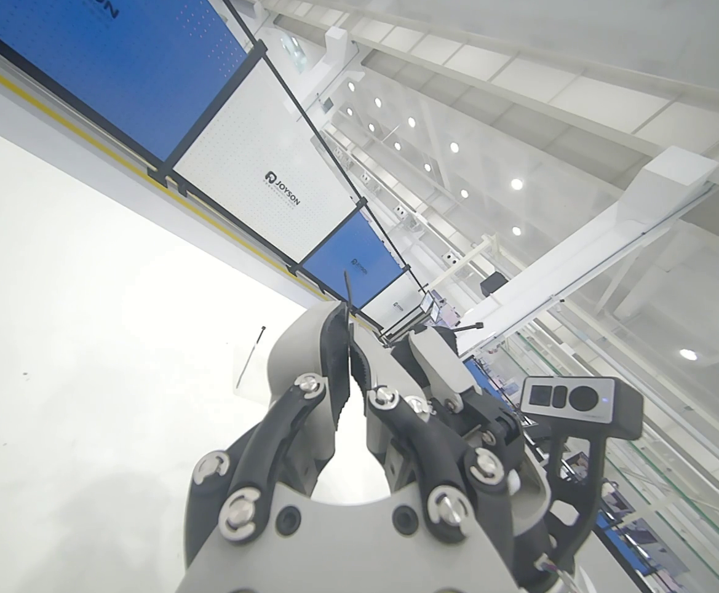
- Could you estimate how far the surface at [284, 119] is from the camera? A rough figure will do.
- It's roughly 2.0 meters from the lens.
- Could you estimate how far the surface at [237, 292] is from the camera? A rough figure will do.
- It's roughly 0.5 meters from the lens.
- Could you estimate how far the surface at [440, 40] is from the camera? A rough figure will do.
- It's roughly 4.2 meters from the lens.
